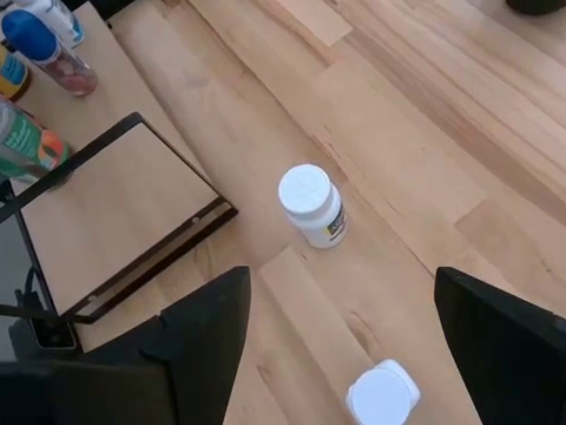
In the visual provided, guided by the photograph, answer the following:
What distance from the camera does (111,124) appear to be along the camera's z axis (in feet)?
1.540

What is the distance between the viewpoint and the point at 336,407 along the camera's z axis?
1.079 feet

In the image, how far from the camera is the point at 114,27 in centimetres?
61.2

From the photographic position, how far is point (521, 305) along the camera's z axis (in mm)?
77

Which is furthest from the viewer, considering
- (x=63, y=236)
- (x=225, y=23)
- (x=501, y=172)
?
(x=225, y=23)

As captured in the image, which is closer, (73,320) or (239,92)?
(73,320)

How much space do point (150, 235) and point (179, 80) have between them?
242mm

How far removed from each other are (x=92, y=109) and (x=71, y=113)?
0.098 feet

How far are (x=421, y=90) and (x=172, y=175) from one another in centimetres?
28.9

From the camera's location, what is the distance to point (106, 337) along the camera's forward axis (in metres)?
0.415

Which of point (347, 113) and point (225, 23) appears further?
point (225, 23)

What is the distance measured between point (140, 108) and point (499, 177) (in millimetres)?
404

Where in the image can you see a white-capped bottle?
[383, 396]

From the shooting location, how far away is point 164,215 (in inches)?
15.68

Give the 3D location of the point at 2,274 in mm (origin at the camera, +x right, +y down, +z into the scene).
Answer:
(-308, 68, 443)

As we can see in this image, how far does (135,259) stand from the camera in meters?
0.389

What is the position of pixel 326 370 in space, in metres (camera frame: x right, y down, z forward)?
(0.039, 0.142, 0.343)

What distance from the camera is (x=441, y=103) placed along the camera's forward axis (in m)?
0.411
